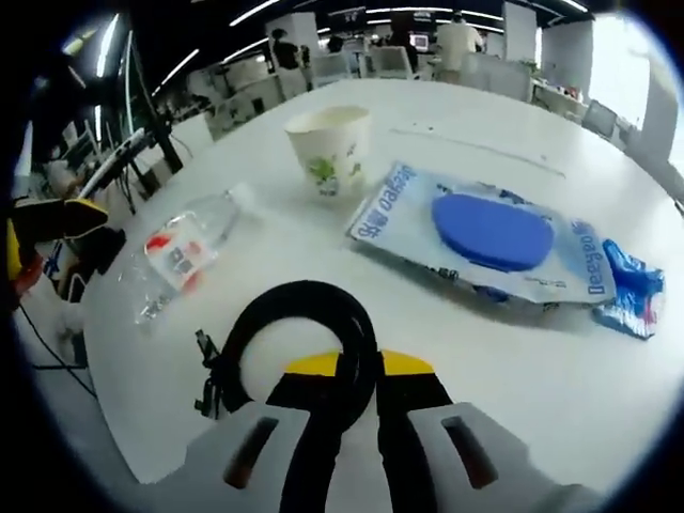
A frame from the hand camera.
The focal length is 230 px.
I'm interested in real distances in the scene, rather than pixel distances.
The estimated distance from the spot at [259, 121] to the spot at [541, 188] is 25.2 in.
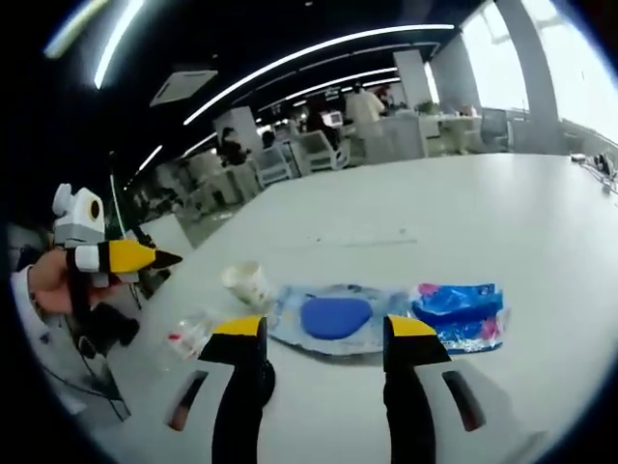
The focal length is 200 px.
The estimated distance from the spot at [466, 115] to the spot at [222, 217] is 183.8 in.
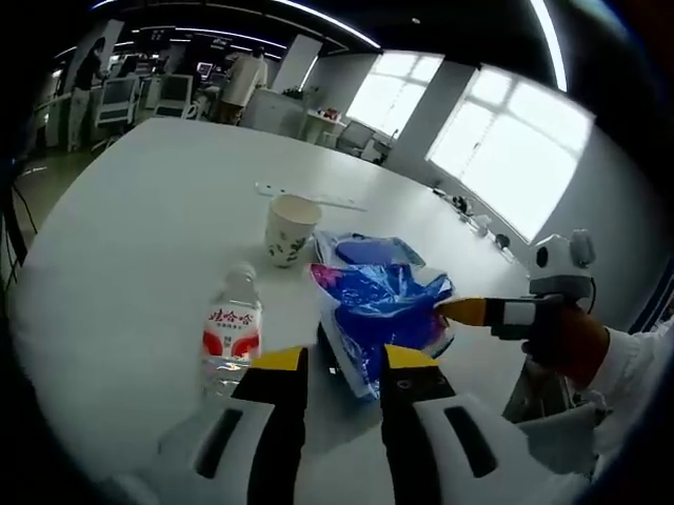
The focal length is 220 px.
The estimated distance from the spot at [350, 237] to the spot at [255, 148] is 18.5 in.
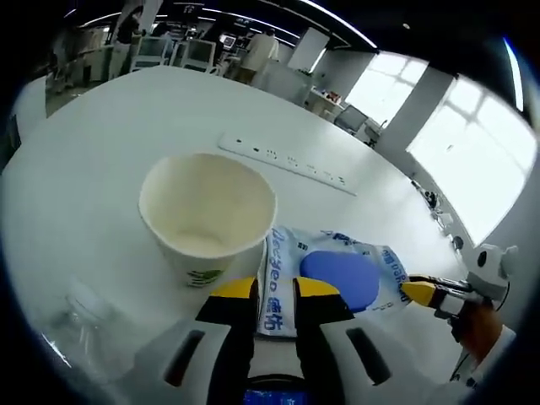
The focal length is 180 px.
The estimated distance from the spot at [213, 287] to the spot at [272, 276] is 1.9 in.
